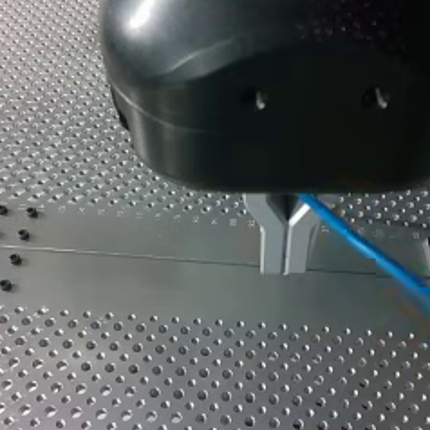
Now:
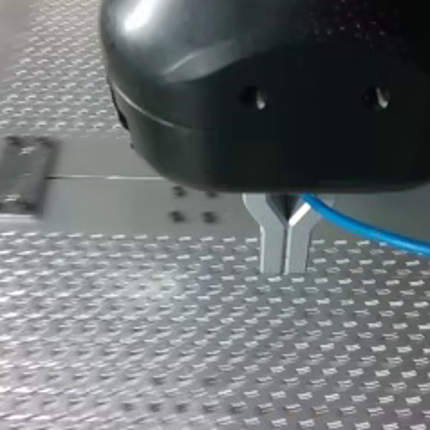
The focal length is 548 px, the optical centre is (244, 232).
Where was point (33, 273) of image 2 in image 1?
out of view
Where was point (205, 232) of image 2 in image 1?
[0, 300]
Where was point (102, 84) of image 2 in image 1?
out of view
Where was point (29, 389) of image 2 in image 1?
out of view
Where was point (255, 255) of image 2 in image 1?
[46, 326]
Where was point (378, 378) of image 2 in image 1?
out of view
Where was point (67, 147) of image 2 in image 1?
out of view
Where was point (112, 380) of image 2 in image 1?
out of view
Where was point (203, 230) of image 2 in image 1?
out of view
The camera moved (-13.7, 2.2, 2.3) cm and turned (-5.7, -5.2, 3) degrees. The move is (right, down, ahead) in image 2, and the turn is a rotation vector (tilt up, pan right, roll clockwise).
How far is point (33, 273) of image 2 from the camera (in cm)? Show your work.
Same point in image 1: out of view, so can't triangulate
Estimated depth ≈ 47.7 cm
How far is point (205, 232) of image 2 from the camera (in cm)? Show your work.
Same point in image 1: (0, 300)
Lens distortion: small
Corrected for the turn = (0, 300) rotated by (5.7, 5.2, -3) degrees = (61, 255)
Shift in x = 61 - 205 = -144 px
Pixels from centre = 61 - 244 = -183 px
Depth = (focal length · move right - pixels from centre · move ahead) / shift = (548 · (-13.7) - (-183) · 2.3) / (-144) = (-7507.6 - (-420.9)) / (-144) = -7086.7 / (-144) = 49.2 cm
